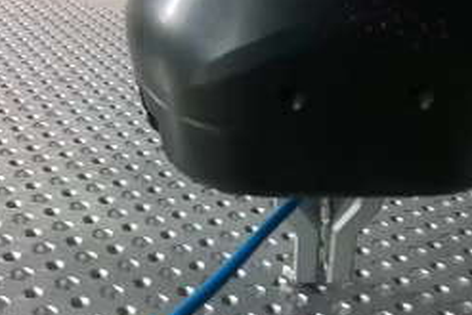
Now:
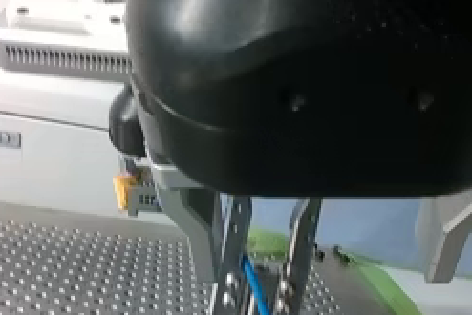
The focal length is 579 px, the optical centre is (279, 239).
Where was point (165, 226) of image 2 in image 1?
hidden
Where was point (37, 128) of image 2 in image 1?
out of view
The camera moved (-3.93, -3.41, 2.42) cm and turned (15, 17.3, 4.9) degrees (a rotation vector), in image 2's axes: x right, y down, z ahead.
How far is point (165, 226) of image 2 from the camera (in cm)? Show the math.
Same point in image 1: hidden, so can't triangulate
Estimated depth: about 65.5 cm
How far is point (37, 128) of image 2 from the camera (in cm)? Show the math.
Same point in image 1: out of view, so can't triangulate
Estimated depth: about 102.5 cm
